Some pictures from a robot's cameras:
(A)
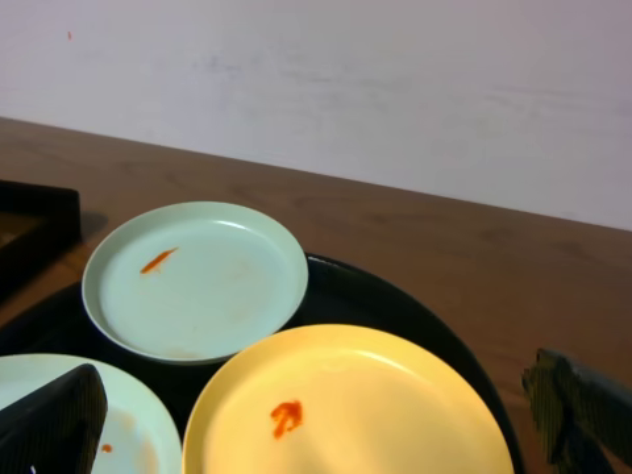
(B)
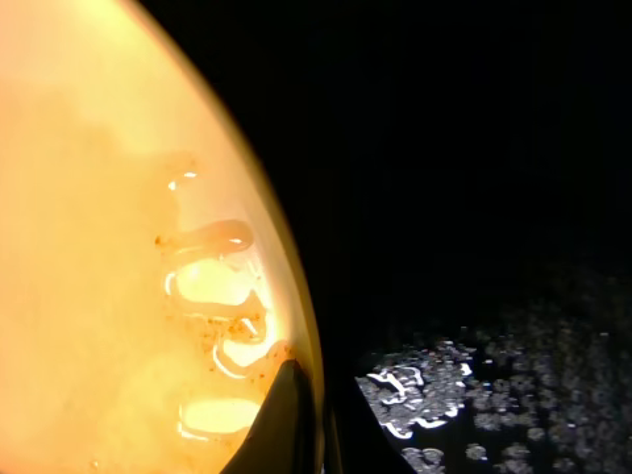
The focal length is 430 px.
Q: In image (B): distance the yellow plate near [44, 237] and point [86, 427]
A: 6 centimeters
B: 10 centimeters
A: A
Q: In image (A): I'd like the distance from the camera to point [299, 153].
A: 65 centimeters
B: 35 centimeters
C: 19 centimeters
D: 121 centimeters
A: A
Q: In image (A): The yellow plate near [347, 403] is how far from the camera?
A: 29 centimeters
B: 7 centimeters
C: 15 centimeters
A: A
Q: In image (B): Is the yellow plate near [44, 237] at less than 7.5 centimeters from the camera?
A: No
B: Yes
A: A
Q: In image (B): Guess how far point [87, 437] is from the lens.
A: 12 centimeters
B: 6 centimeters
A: A
